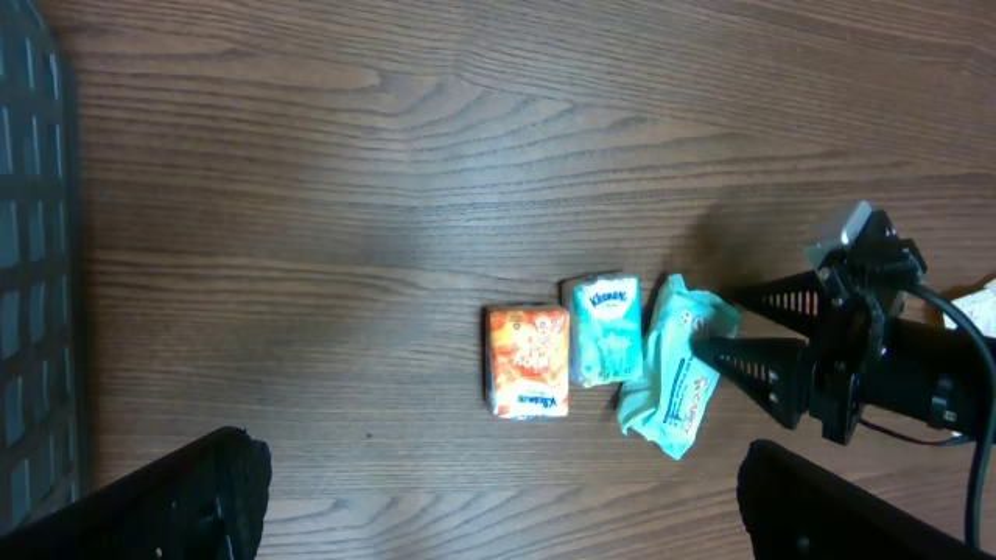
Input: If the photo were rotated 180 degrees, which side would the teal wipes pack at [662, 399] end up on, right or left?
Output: left
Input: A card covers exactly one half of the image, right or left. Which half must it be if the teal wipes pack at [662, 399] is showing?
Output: left
